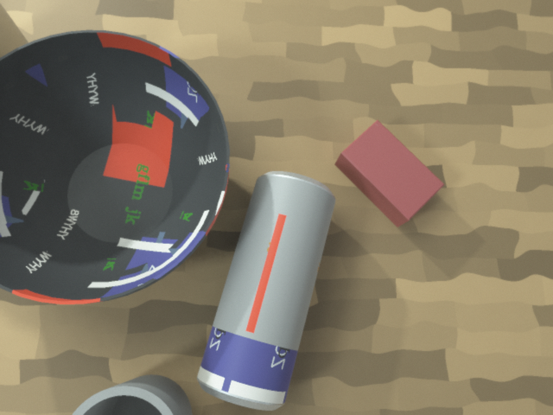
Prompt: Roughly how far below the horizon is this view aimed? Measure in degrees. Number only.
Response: 76

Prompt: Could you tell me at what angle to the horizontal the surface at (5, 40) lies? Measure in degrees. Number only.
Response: 88

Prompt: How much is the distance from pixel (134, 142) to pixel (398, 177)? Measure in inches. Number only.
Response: 7.3

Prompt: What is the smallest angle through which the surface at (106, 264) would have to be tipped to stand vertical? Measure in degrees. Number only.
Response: 44

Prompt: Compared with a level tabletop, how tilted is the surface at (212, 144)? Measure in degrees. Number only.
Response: 64

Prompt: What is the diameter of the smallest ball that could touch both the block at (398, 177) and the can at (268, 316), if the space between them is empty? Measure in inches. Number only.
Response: 1.1

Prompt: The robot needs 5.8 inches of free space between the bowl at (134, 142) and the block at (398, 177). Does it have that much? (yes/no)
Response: No

